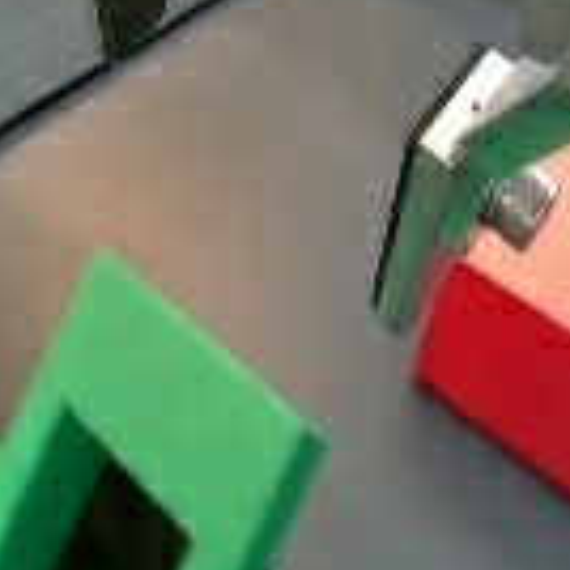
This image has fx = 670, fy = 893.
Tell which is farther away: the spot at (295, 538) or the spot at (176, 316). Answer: The spot at (295, 538) is more distant.
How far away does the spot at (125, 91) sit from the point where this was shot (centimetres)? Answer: The spot at (125, 91) sits about 37.3 centimetres away.
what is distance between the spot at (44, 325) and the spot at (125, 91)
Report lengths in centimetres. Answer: The distance is about 14.4 centimetres.
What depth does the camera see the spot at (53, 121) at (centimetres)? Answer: Estimated at 34.7 centimetres.
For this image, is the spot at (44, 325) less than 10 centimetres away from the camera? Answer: No
